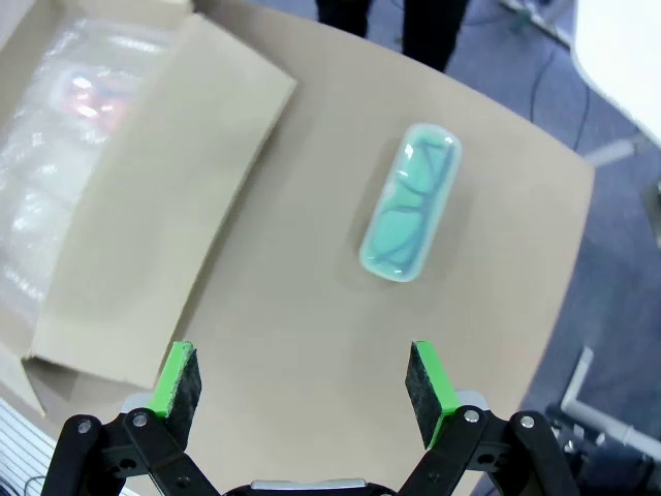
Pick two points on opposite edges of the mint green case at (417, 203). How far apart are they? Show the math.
True span ≈ 6.2 cm
Edge pixels: (382, 190), (441, 213)
Span in the image = √((441 − 382)² + (213 − 190)²) = 63 px
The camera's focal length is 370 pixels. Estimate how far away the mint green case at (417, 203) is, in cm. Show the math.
Depth = focal length × true span ÷ span in the image = 370 × 6.2 ÷ 63 = 36.4 cm
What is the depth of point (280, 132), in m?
0.365
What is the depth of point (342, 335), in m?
0.359
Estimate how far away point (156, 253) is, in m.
0.305
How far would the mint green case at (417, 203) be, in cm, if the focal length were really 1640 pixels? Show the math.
Depth = focal length × true span ÷ span in the image = 1640 × 6.2 ÷ 63 = 161.4 cm
